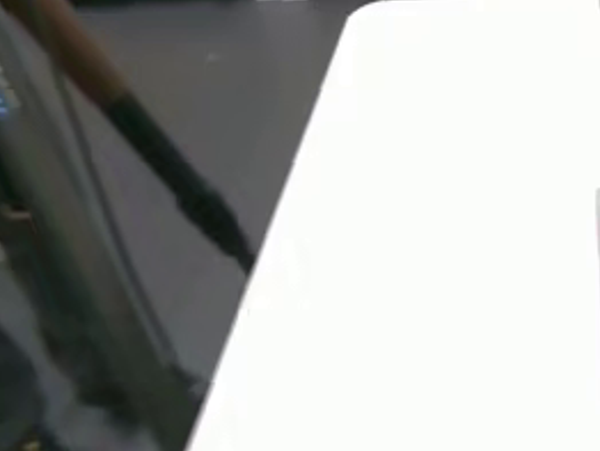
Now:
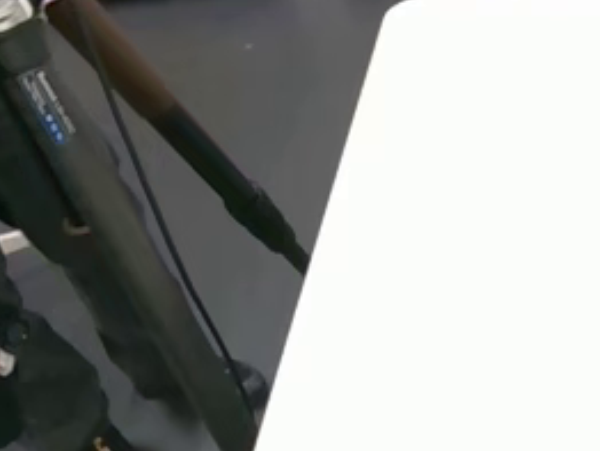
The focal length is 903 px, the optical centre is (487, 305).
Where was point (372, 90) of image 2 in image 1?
[332, 89]
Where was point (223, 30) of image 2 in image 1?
[185, 38]
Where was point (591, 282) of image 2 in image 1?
[549, 284]
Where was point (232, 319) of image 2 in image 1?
[180, 326]
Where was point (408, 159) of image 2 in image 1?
[367, 157]
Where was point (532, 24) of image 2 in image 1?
[497, 32]
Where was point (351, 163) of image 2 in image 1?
[308, 159]
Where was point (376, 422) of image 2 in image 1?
[322, 417]
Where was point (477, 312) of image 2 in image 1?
[431, 310]
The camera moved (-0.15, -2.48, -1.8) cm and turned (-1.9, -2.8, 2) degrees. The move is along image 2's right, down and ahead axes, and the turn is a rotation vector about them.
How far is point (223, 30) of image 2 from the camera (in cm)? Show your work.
In image 1: (185, 38)
Lens distortion: small
Without the rotation = (185, 38) rotated by (1.9, 2.8, -2) degrees = (221, 19)
Shift in y = 19 - 30 = -11 px
Pixels from centre = 19 - 305 = -286 px
Depth = (focal length * move down - pixels from centre * move ahead) / shift = (903 * (-2.48) - (-286) * (-1.8)) / (-11) = (-2239.44 - 514.8) / (-11) = -2754.24 / (-11) = 250.4 cm
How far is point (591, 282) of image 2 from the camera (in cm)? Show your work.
In image 1: (549, 284)
Lens distortion: small
Without the rotation = (549, 284) rotated by (1.9, 2.8, -2) degrees = (592, 251)
Shift in y = 251 - 282 = -31 px
Pixels from centre = 251 - 305 = -54 px
Depth = (focal length * move down - pixels from centre * move ahead) / shift = (903 * (-2.48) - (-54) * (-1.8)) / (-31) = (-2239.44 - 97.2) / (-31) = -2336.64 / (-31) = 75.4 cm
